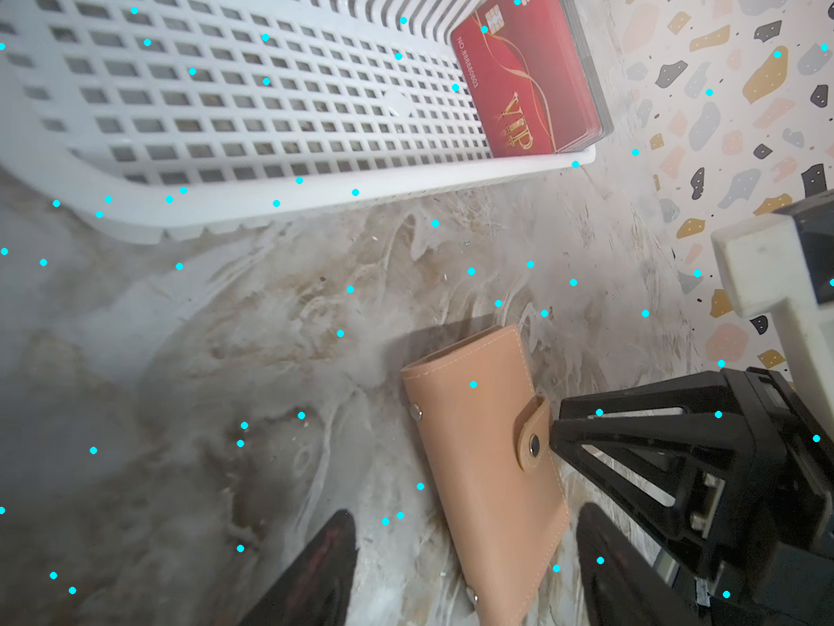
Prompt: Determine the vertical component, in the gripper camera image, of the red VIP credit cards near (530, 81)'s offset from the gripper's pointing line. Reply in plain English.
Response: For the arm to point straight at the red VIP credit cards near (530, 81), its up/down shift in the gripper's own frame is 11 centimetres up.

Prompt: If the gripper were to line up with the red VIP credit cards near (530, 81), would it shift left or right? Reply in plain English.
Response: Relative to the end effector, the red VIP credit cards near (530, 81) falls on the right.

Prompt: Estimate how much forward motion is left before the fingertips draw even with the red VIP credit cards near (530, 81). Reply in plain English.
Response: For the fingertips to be even with the red VIP credit cards near (530, 81), the arm must advance 17 centimetres.

